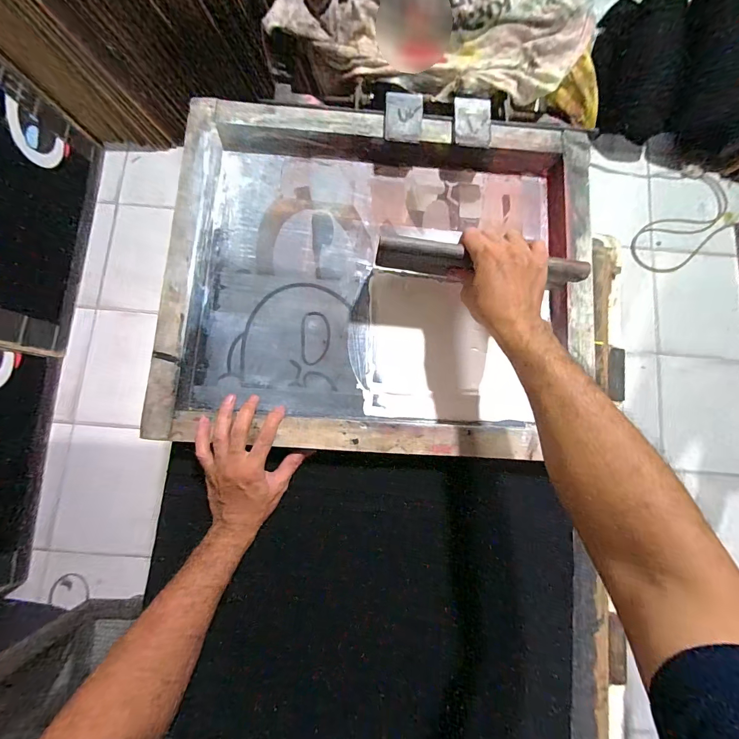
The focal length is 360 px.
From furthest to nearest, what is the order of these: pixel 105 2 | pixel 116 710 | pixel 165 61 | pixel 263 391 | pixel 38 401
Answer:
pixel 38 401 → pixel 165 61 → pixel 105 2 → pixel 263 391 → pixel 116 710

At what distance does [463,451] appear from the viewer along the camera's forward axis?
469 mm

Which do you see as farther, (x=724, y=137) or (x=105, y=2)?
(x=724, y=137)

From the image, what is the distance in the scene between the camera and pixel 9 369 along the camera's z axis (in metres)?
1.12

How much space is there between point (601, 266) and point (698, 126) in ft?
4.50

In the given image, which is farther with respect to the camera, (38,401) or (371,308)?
(38,401)

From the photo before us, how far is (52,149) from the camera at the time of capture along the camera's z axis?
118.6 cm

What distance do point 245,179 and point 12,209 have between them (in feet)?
3.69

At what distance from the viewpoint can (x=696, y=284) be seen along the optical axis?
136.3 centimetres

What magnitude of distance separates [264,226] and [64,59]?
1.20 metres

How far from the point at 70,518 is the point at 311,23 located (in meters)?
1.57

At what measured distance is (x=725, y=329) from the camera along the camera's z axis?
4.407 ft

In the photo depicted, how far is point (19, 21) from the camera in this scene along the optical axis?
991mm

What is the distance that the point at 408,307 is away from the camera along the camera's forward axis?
0.52 m

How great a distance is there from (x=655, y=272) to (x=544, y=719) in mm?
1481

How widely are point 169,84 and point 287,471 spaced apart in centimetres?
136.4

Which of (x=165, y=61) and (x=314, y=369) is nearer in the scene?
(x=314, y=369)

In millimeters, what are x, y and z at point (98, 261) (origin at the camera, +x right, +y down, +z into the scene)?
(-986, -394, 1326)

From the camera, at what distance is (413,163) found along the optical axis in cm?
55.1

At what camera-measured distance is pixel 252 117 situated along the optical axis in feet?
1.66

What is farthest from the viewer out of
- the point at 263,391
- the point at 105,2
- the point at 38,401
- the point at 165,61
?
the point at 38,401

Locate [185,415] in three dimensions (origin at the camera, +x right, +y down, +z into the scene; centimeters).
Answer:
(-23.2, 5.8, 46.0)

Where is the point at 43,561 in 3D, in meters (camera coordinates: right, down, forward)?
(-1.040, 0.613, 1.161)
